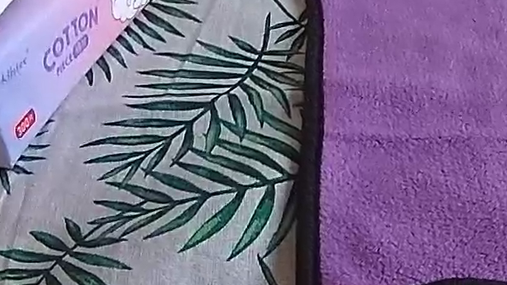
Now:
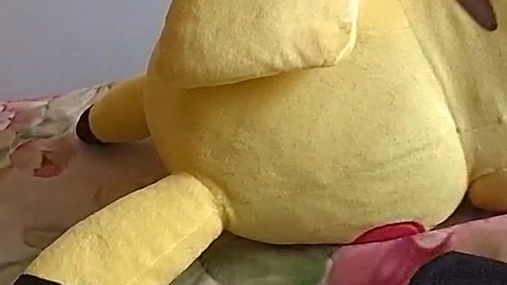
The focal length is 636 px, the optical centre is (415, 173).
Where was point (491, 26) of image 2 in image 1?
out of view
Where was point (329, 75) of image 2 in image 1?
out of view
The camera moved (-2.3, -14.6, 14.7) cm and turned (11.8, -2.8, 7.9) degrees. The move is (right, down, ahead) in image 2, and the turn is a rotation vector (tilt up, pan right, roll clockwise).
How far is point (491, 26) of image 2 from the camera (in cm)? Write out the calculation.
Same point in image 1: out of view, so can't triangulate
Estimated depth ≈ 39.6 cm
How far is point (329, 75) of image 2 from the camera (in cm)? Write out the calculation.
Same point in image 1: out of view, so can't triangulate
Estimated depth ≈ 36.3 cm
